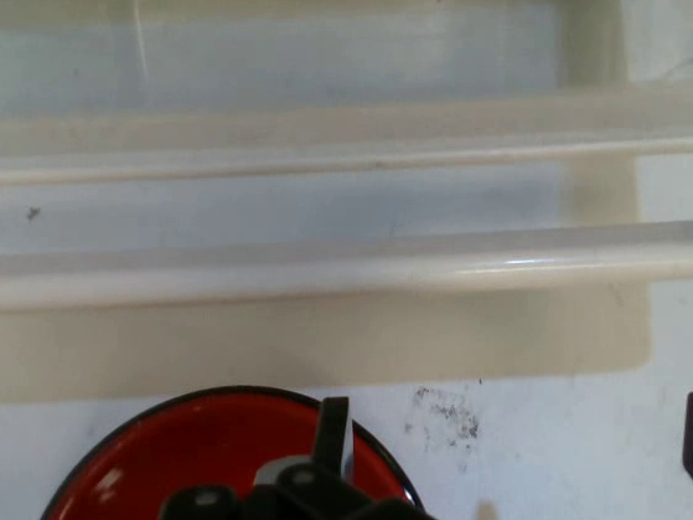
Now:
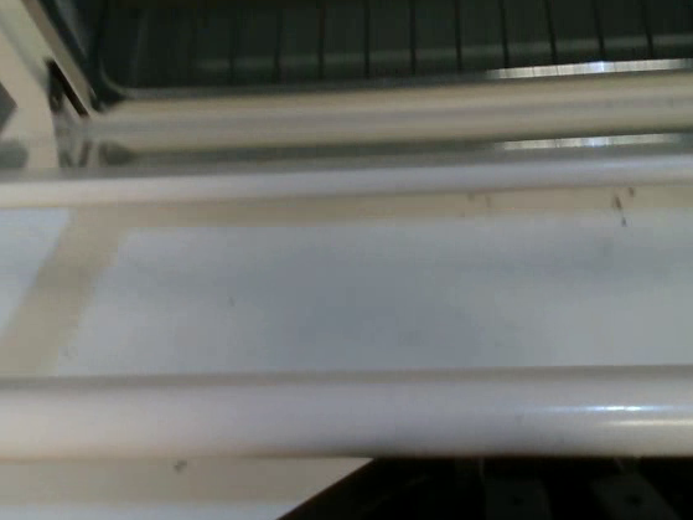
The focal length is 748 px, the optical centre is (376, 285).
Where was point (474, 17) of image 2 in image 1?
out of view
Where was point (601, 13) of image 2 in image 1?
out of view
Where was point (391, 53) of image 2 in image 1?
out of view
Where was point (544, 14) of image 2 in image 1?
out of view
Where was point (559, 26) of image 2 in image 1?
out of view
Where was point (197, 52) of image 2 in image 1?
out of view
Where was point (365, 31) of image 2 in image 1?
out of view
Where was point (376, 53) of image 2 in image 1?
out of view
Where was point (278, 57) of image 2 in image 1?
out of view
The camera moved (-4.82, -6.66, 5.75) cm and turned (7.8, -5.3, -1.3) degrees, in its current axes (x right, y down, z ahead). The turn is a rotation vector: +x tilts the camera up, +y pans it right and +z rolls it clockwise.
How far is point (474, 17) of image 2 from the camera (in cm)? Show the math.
Same point in image 1: out of view, so can't triangulate
Depth by eye ≈ 41.3 cm
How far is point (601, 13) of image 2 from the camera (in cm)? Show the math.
Same point in image 1: out of view, so can't triangulate
Depth by eye ≈ 40.6 cm
